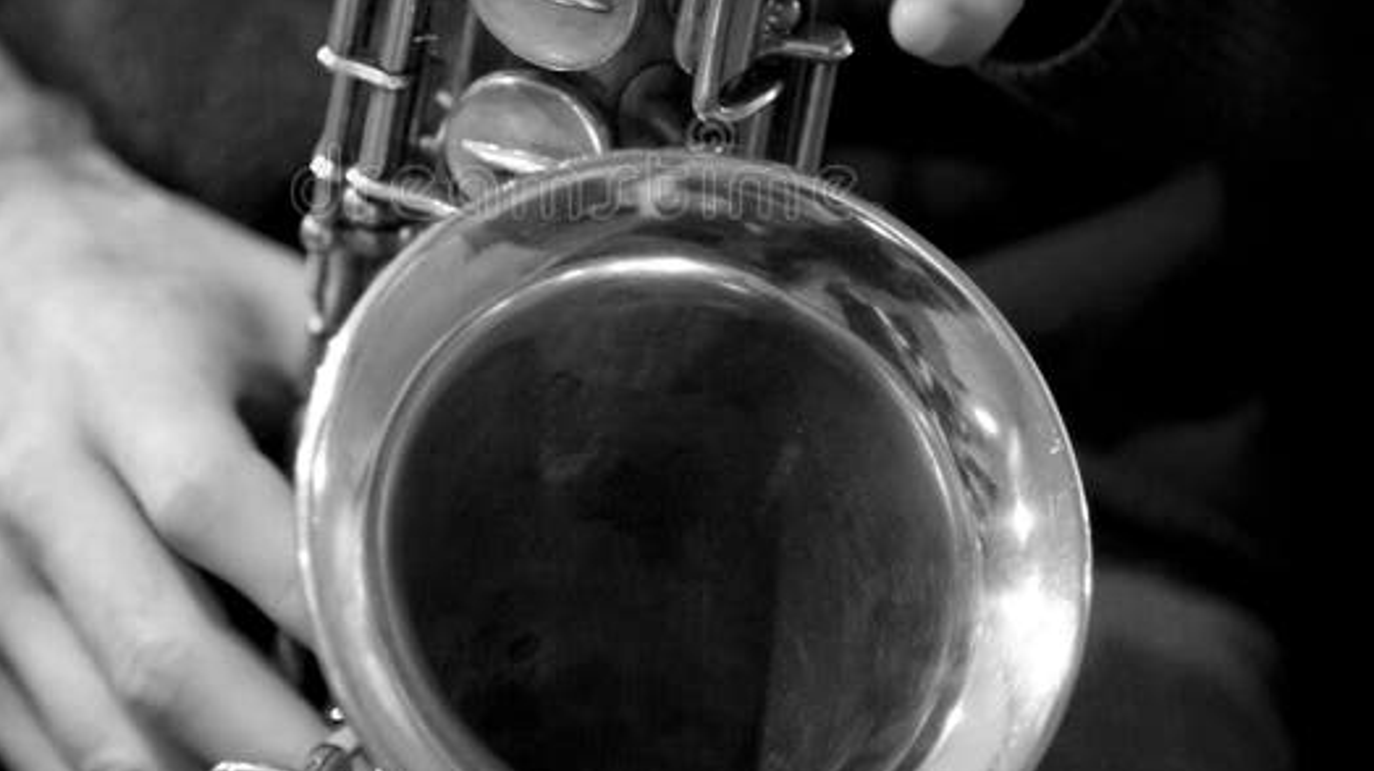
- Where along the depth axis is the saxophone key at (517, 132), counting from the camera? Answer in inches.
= 25
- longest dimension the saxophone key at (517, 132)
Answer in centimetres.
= 3
